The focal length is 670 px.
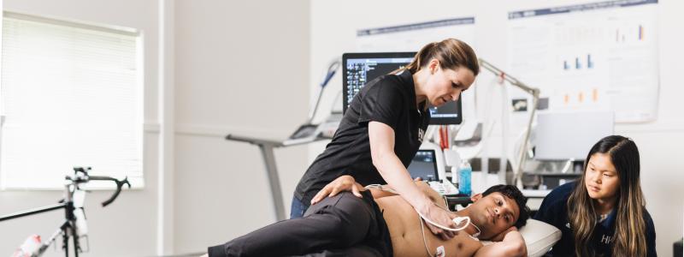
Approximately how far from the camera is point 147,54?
3.92 metres

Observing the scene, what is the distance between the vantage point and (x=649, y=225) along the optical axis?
233cm

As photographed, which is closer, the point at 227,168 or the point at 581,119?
the point at 581,119

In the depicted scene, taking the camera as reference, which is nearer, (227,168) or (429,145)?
(429,145)

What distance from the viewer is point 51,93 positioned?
11.7ft

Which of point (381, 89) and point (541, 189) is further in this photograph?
point (541, 189)

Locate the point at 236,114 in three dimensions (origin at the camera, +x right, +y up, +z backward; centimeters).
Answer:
(-71, 9, -448)

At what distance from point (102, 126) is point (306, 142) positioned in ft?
4.12

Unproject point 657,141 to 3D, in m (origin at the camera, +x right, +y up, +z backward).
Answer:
(1.65, -0.07, -3.49)

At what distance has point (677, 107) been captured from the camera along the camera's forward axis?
3443mm

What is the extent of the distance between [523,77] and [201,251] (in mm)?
2239

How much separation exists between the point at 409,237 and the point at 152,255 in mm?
2438

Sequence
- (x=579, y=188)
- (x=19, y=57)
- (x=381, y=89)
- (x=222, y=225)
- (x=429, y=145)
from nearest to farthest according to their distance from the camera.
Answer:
(x=381, y=89) < (x=579, y=188) < (x=429, y=145) < (x=19, y=57) < (x=222, y=225)

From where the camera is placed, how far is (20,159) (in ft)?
11.2

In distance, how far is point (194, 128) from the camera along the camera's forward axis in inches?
165

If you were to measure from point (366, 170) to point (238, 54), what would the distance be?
2.70 metres

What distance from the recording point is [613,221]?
2.37m

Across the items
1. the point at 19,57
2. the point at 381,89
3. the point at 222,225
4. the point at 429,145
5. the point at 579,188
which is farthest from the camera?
the point at 222,225

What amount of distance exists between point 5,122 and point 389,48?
2.34 meters

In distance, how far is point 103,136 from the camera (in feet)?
12.4

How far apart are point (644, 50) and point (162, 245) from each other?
9.57ft

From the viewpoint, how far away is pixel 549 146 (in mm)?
3312

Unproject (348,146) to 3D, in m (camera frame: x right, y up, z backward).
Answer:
(0.02, -0.05, -1.96)
